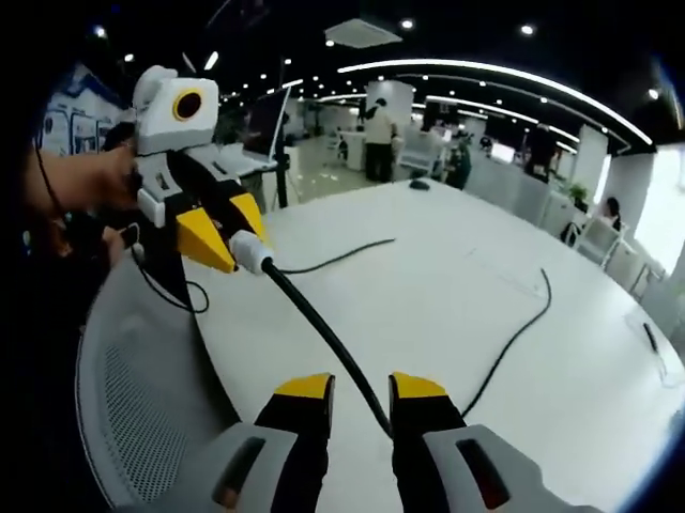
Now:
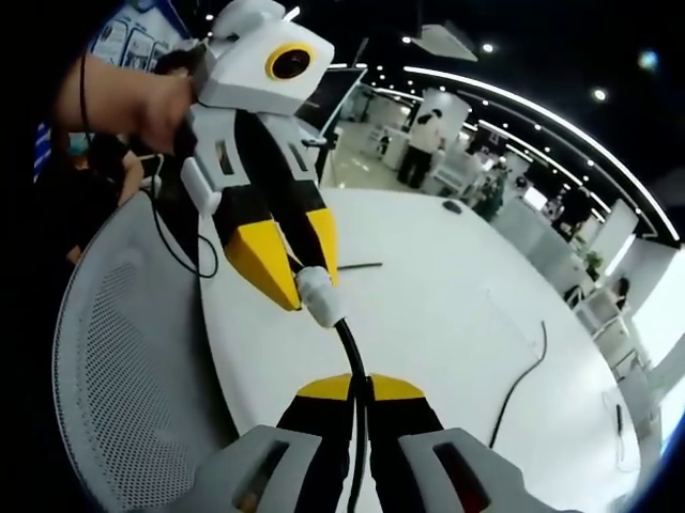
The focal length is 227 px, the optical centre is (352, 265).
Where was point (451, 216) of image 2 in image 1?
[420, 194]
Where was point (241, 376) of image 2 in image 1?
[248, 391]
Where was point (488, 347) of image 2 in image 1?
[487, 302]
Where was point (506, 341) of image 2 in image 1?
[505, 291]
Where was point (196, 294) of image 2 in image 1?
[195, 331]
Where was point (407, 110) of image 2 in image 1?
[355, 110]
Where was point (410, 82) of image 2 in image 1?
[349, 82]
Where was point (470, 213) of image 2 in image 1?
[439, 186]
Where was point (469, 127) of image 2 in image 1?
[418, 106]
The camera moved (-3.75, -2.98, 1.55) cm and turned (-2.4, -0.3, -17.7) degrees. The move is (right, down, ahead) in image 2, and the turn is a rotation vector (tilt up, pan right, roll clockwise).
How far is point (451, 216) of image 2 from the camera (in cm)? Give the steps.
Same point in image 1: (420, 194)
Lens distortion: too large to triangulate
Depth ≈ 86.5 cm
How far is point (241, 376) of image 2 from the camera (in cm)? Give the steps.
Same point in image 1: (248, 391)
Lens distortion: too large to triangulate
Depth ≈ 22.0 cm
